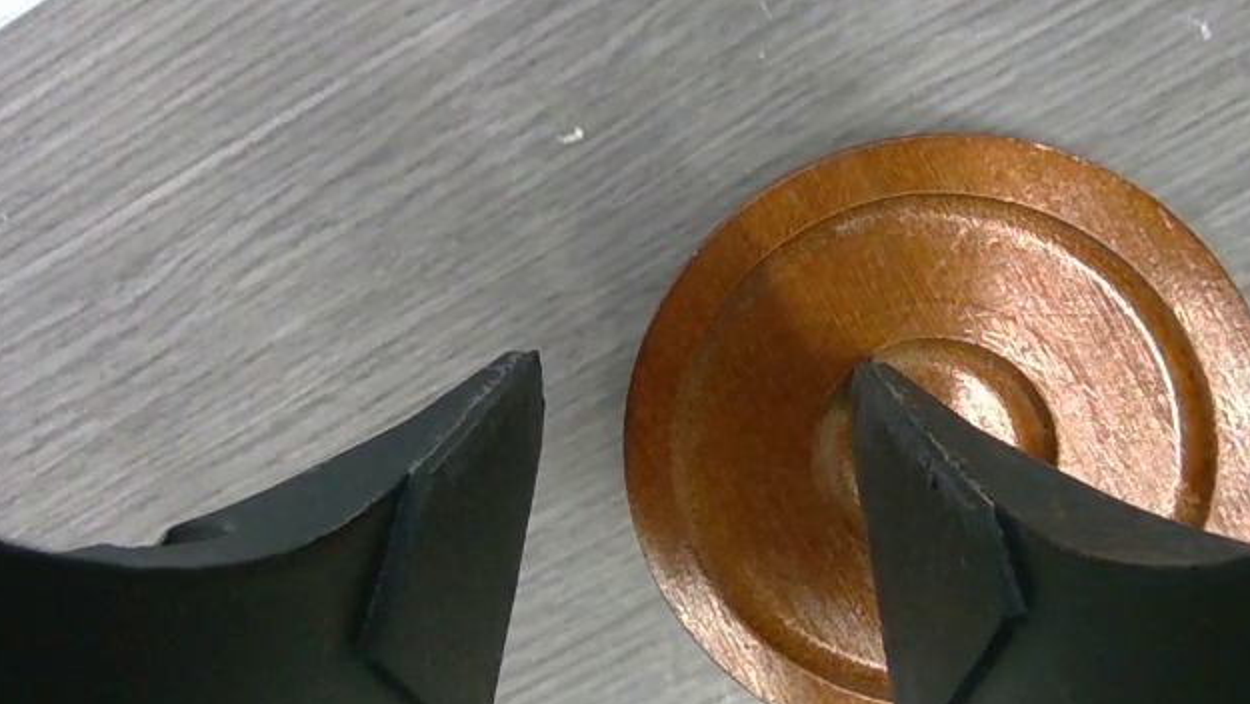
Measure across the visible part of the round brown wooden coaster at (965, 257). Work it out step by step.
True size: about 10.9 cm
Edge pixels: (651, 563), (1211, 257)
Apparent size = sqrt((1211 - 651)^2 + (563 - 257)^2) = 638 px
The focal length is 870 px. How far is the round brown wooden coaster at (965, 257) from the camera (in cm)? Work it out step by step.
Distance from the camera = focal length * true size / apparent size = 870 * 10.9 / 638 = 14.9 cm
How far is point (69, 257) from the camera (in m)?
0.17
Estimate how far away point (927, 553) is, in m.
0.10
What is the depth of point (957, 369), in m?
0.15
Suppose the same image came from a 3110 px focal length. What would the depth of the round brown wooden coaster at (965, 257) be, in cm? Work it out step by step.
Distance from the camera = focal length * true size / apparent size = 3110 * 10.9 / 638 = 53.1 cm
